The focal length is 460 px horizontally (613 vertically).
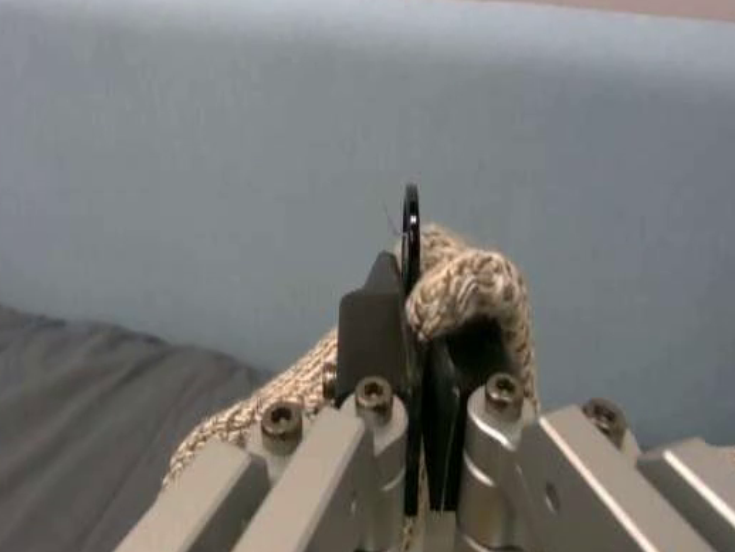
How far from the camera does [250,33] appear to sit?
52.2 cm

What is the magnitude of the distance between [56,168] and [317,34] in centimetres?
38.5

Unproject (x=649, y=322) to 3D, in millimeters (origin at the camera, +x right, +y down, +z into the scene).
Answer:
(327, 41, 538)

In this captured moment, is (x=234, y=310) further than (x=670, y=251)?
Yes

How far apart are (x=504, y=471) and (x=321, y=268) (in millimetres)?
510

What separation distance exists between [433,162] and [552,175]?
0.426 ft

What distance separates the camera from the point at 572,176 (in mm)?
506

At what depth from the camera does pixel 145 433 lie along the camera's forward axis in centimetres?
51.1

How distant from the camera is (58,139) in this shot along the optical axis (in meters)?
0.597

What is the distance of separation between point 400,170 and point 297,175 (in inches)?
4.92

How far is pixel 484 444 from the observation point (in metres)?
0.088

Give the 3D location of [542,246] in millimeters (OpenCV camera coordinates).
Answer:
(201, -26, 533)

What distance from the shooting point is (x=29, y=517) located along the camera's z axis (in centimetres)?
42.1

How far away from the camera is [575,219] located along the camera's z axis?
518mm

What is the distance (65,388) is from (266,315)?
246 millimetres

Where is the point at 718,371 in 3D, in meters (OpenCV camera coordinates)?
(0.411, 0.083, 0.542)

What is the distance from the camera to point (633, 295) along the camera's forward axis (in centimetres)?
53.2

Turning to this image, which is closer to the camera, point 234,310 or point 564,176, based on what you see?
point 564,176

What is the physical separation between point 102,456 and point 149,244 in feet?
0.739

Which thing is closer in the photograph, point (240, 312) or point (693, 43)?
point (693, 43)

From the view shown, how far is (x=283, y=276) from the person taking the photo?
600 mm
